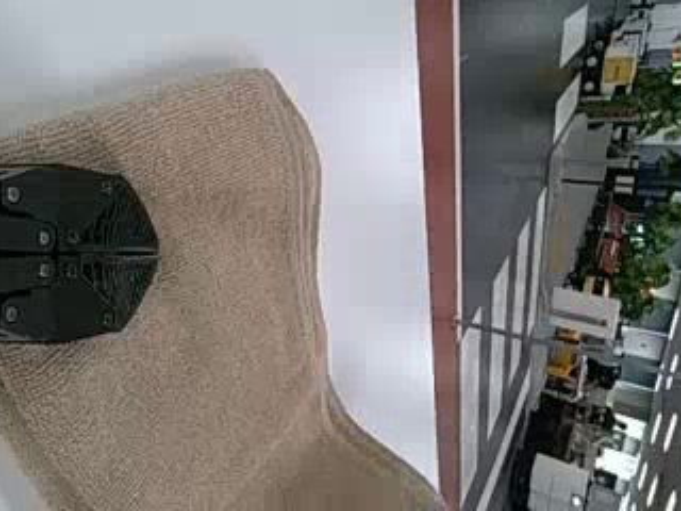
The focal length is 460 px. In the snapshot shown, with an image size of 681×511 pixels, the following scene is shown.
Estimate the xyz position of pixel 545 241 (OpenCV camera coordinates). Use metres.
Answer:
(2.697, -0.185, 6.283)

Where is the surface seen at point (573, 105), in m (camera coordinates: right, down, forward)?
(3.090, -2.004, 6.335)

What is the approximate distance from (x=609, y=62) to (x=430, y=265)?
6726mm

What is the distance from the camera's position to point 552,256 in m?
6.954

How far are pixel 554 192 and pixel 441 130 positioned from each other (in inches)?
166.84

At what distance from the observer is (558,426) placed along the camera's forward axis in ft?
27.927

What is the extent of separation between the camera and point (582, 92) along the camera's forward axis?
6.894 metres

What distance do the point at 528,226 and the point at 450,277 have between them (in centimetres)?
244.7

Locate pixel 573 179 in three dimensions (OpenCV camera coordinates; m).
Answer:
(3.356, -1.097, 6.896)

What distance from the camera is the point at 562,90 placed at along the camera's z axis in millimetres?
5624

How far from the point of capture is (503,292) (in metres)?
4.595

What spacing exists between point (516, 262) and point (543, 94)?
5.645 ft

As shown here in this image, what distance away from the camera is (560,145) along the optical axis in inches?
236.79

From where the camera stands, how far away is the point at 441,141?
8.665ft

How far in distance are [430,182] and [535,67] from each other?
244.4 centimetres

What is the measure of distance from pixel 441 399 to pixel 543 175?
3186 millimetres

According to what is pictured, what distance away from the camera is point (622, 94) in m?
7.618

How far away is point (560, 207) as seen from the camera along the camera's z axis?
6.875 m
